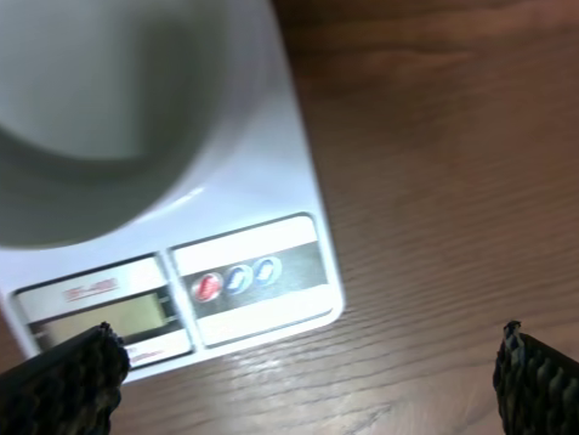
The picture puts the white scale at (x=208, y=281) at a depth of 19 cm.
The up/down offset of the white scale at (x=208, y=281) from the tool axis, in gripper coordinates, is 4 cm down.
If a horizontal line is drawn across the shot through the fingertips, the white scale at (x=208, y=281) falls above it.
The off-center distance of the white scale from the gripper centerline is 5 cm to the left.
